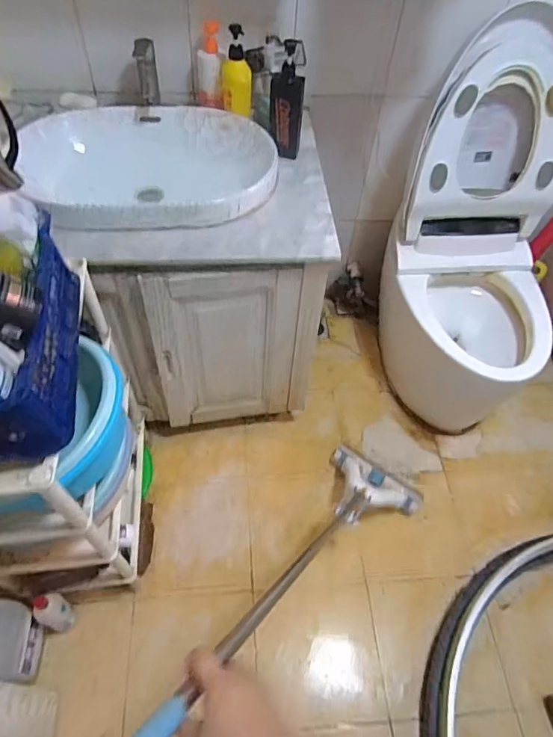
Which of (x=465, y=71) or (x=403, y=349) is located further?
(x=403, y=349)

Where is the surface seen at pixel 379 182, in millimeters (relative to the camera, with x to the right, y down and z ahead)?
(318, -576, 1529)

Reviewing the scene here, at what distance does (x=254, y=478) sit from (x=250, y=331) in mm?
490

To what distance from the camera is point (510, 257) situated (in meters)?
1.488

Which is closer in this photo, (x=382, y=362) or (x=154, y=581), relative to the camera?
(x=154, y=581)

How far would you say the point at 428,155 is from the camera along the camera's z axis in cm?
126.5

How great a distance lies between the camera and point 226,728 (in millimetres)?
435

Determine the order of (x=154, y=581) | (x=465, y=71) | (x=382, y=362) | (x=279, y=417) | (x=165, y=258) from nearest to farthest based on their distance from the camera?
(x=165, y=258) < (x=465, y=71) < (x=154, y=581) < (x=279, y=417) < (x=382, y=362)

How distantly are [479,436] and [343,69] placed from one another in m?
1.166

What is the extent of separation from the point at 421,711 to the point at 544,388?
118.6cm

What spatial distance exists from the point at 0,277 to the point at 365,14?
1.104 meters

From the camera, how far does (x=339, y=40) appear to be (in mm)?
1253

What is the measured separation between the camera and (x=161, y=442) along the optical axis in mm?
1530

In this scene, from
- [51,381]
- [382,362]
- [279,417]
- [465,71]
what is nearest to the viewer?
[51,381]

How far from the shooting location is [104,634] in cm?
120.4

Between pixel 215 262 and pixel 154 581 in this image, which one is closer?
pixel 215 262

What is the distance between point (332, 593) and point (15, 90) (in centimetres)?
148.2

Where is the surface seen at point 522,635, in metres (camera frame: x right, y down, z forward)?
(0.634, 0.688, 1.274)

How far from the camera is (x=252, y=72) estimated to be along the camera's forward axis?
1.193 metres

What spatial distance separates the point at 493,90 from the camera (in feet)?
4.089

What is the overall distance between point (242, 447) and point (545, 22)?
4.316 ft

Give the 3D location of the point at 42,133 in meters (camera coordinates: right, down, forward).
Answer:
(-0.529, -0.531, 1.118)

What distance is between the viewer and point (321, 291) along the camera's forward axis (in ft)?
3.589
